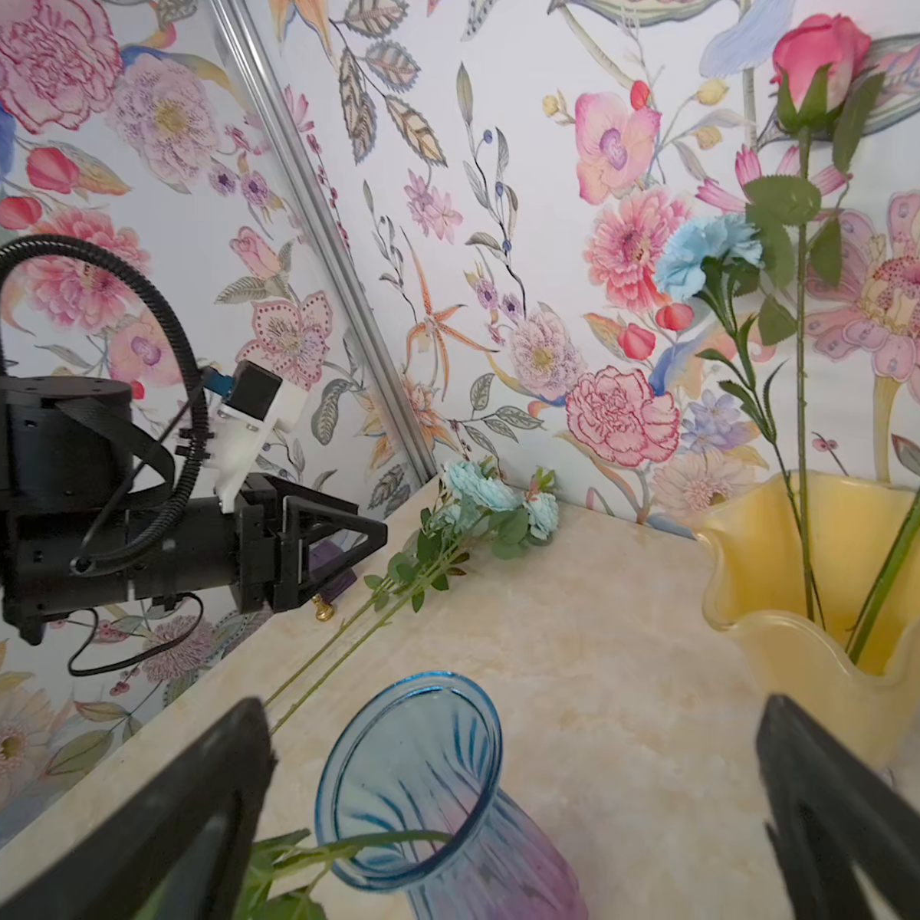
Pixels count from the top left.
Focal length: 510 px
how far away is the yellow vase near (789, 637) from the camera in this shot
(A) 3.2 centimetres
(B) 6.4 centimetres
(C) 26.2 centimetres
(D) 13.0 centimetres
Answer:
C
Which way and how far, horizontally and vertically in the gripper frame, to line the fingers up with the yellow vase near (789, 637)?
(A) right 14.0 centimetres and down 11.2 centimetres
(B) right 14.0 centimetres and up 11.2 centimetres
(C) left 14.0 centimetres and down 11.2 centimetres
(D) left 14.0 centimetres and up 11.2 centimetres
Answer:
A
